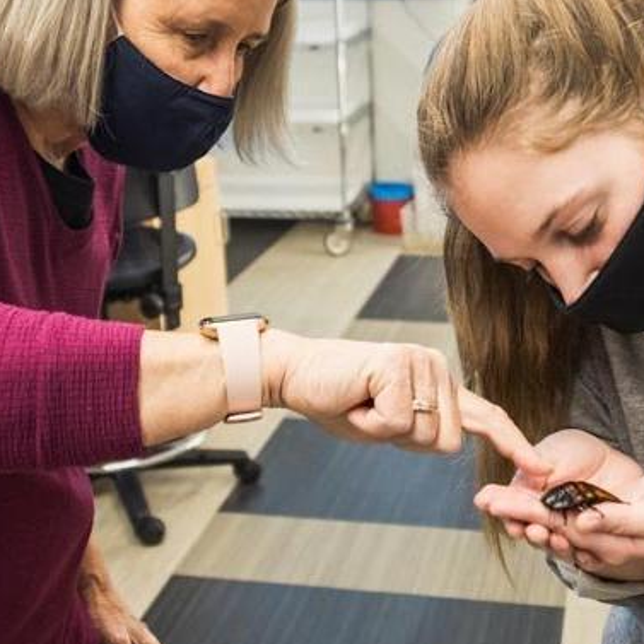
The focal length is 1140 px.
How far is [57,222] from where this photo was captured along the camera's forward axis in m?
1.08

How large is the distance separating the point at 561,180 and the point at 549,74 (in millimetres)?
78

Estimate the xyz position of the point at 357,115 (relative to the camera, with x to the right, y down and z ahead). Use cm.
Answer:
(16, -93, 504)

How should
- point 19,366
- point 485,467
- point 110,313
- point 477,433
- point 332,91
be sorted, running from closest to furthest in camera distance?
1. point 19,366
2. point 477,433
3. point 485,467
4. point 110,313
5. point 332,91

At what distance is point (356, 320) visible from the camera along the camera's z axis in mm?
3938

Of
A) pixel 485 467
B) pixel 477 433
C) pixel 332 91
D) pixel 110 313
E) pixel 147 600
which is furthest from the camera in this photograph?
pixel 332 91

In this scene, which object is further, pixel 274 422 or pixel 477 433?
pixel 274 422

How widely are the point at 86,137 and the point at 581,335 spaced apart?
500 millimetres

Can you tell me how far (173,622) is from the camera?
2.36 metres

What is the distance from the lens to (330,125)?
4.96m

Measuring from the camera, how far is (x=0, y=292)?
3.22ft

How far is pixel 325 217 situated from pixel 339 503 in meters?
2.54

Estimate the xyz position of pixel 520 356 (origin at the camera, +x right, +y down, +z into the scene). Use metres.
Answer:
(0.17, 0.03, 0.99)

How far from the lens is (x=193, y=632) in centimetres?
232

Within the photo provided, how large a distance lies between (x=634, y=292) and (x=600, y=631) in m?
1.55

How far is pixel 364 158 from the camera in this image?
5.20 m

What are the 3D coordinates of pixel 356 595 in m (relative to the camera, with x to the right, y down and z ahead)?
(0.07, 0.57, 2.41)

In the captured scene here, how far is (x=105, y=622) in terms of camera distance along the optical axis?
50.5 inches

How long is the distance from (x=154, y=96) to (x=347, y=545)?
5.64 feet

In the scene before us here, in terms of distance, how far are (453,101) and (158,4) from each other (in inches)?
12.2

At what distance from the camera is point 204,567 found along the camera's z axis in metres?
2.55

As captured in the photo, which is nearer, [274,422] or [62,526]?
[62,526]

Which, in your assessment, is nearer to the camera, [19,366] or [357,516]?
[19,366]
